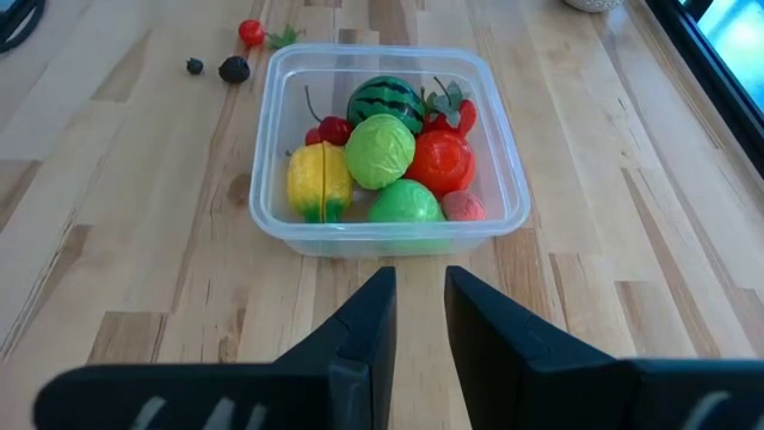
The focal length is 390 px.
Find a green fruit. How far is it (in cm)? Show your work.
Position in the image: (380, 142)
Opposite edges: (350, 170), (408, 131)
Span in pixels = √((408 − 350)² + (170 − 131)²) = 70 px
True span ≈ 4.7 cm
Depth = focal length × true span ÷ span in pixels = 390 × 4.7 ÷ 70 = 26.2 cm
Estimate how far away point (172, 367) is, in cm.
3.7
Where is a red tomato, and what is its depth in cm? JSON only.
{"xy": [251, 28], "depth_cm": 39.6}
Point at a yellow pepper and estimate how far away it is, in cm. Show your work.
Position in the image: (319, 180)
Opposite edges: (288, 182), (351, 182)
Span in pixels = 351 − 288 = 63 px
True span ≈ 4.4 cm
Depth = focal length × true span ÷ span in pixels = 390 × 4.4 ÷ 63 = 27.2 cm
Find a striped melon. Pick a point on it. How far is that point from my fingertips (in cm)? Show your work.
Where the fingertips would meet: at (423, 285), depth ≈ 10.9 cm
Striped melon: at (386, 94), depth ≈ 29.1 cm
Forward = object depth − fingertip depth = 29.1 − 10.9 = 18.2 cm
Right of the fingertips ≈ -1.0 cm
Down from the fingertips ≈ -11.1 cm
Total distance = √(forward² + right² + down²) = √(18.2² + (-1.0)² + (-11.1)²) = 21.3 cm
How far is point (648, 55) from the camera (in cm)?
47.2
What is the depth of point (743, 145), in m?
0.40
